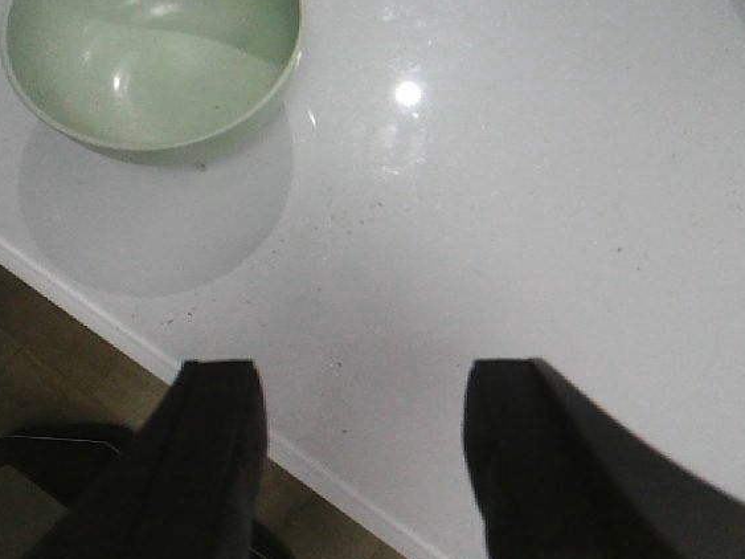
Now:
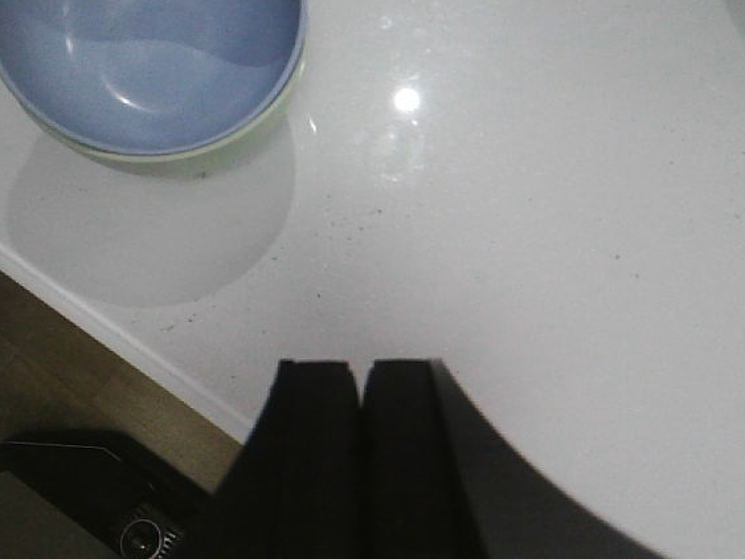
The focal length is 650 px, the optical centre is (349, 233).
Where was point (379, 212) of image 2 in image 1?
[379, 205]
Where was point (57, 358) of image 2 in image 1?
[58, 352]
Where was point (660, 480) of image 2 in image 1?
hidden
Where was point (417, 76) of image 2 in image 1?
[418, 68]
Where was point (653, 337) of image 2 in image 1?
[654, 330]
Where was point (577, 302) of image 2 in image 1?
[578, 295]
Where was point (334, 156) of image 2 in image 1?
[334, 149]
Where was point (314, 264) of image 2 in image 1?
[314, 257]
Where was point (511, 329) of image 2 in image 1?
[512, 322]
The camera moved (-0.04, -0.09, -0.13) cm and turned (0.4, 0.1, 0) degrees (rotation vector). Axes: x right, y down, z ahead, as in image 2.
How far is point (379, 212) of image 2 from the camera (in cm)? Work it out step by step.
In image 1: (379, 205)
Lens distortion: small
With the camera's turn undone = (379, 205) rotated by (-0.4, -0.1, 0) degrees = (378, 210)
Disparity in y = 210 - 212 = -2 px, too small to triangulate
Depth by eye ~ 32.8 cm
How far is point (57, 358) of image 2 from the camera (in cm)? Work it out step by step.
In image 1: (58, 352)
Lens distortion: small
With the camera's turn undone = (58, 352) rotated by (-0.4, -0.1, 0) degrees = (56, 357)
Disparity in x = 56 - 57 = -1 px, too small to triangulate
Depth by eye ~ 102.4 cm
